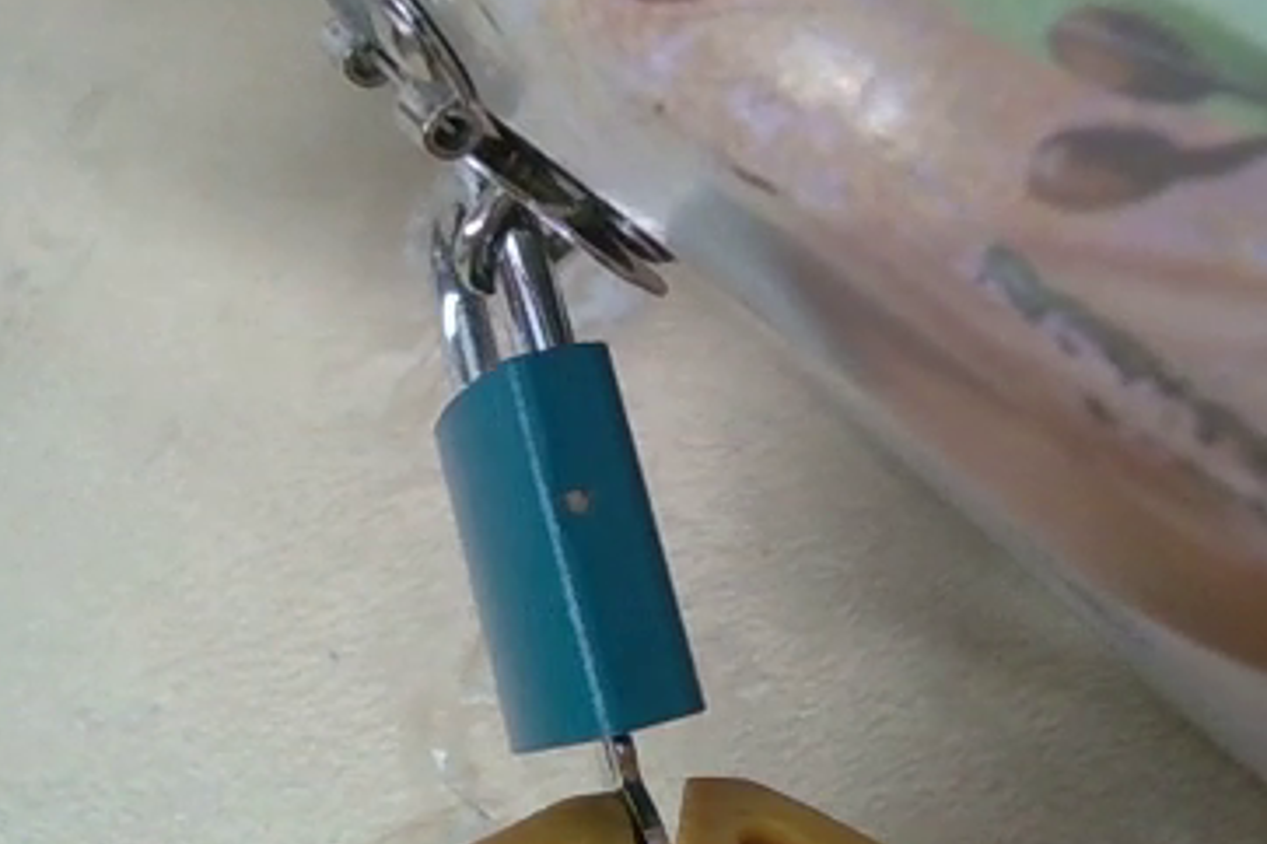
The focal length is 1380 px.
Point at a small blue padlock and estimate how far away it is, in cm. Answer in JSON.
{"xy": [589, 653], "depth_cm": 8.3}
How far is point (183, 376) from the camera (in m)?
0.19
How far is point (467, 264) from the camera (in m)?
0.10
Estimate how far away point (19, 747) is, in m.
0.17
